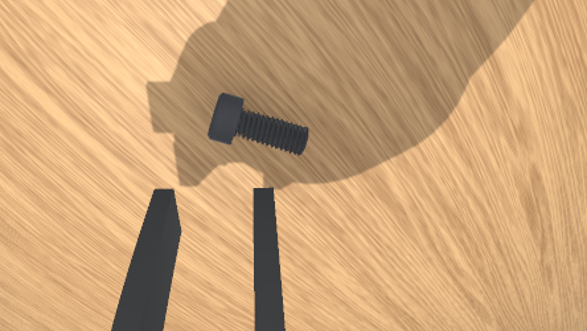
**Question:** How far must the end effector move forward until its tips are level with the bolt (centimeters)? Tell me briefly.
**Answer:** Around 1.1 cm forward.

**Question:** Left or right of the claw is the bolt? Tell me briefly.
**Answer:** It's right for the bolt.

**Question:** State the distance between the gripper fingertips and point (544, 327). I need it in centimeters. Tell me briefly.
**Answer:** Something like 35.5 cm.

